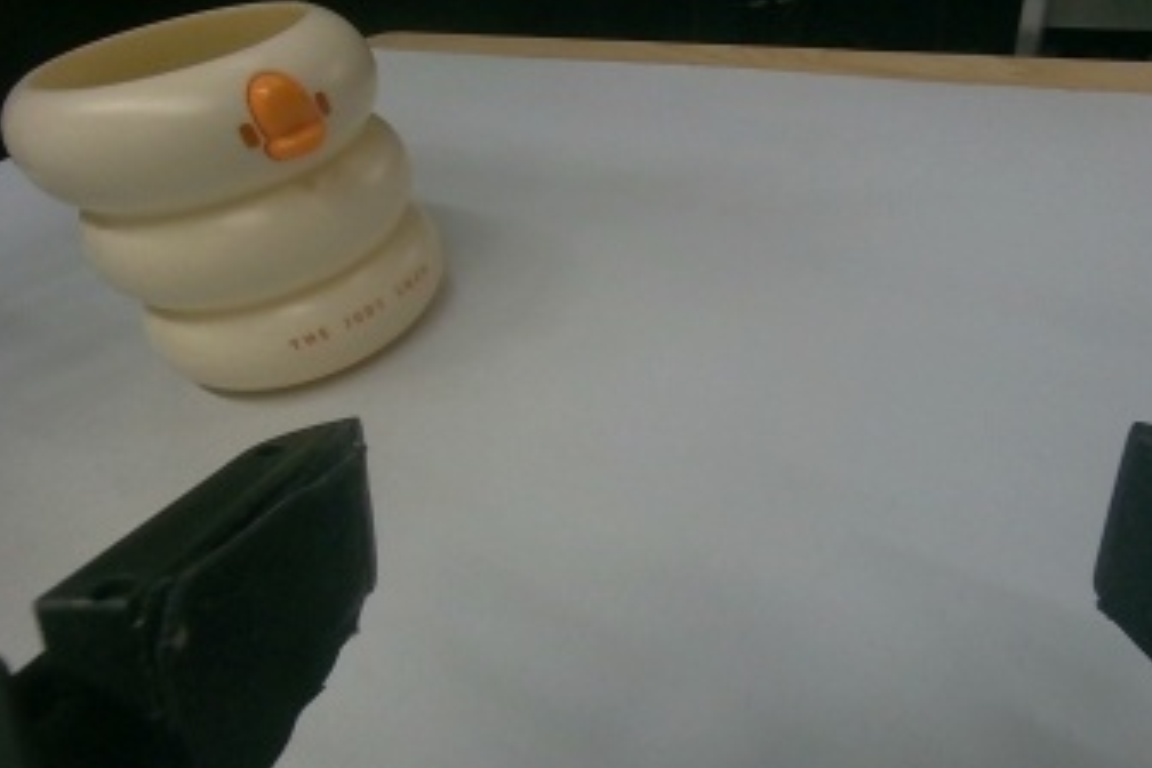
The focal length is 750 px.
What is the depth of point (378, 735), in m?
0.154
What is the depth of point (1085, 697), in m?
0.139
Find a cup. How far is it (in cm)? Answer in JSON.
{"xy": [197, 128], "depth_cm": 19.0}
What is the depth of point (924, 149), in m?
0.315
